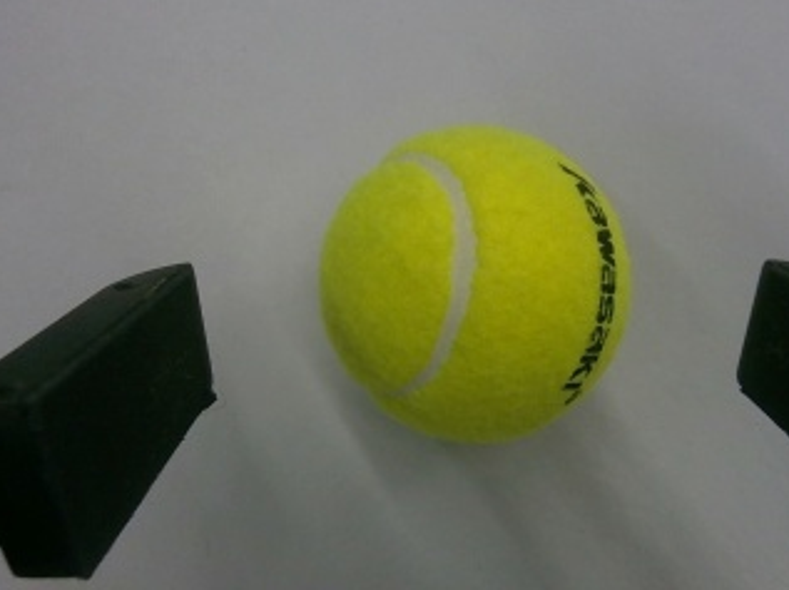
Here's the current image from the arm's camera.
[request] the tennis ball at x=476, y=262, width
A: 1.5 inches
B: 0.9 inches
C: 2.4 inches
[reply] C
